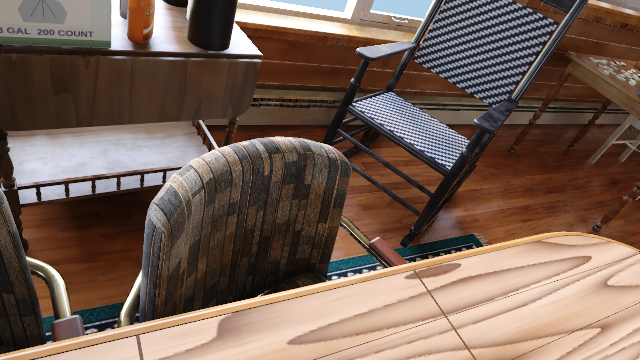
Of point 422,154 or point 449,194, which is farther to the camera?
point 449,194

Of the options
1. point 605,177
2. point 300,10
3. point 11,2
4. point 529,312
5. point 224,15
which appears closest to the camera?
point 529,312

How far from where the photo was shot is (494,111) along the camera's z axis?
5.531 feet

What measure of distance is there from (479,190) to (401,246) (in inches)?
32.58

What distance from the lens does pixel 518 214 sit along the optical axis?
95.19 inches

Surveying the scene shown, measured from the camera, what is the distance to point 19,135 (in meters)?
1.42

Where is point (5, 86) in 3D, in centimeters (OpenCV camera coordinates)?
(-69.9, -20.8, 95.6)

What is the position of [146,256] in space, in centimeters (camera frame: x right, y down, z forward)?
(-25.1, 11.1, 62.3)

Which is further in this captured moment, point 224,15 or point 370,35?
point 370,35

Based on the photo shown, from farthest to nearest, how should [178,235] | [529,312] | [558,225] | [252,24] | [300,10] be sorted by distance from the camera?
1. [558,225]
2. [300,10]
3. [252,24]
4. [529,312]
5. [178,235]

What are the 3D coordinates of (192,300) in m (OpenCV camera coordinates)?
(-0.236, 0.223, 0.796)

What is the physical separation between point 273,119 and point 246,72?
0.99 metres

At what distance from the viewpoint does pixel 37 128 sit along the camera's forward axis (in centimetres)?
105.7

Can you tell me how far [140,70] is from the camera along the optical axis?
109.3cm

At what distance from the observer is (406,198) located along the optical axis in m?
2.20

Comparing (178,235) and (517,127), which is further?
(517,127)

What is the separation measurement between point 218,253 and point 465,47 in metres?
1.64

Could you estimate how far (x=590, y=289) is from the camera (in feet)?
2.84

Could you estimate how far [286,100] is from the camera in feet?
7.34

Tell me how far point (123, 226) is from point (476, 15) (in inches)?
67.73

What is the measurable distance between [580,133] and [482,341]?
316.4 centimetres

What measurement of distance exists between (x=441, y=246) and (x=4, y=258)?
1.73 metres

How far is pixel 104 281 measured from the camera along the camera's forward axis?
1.37 meters
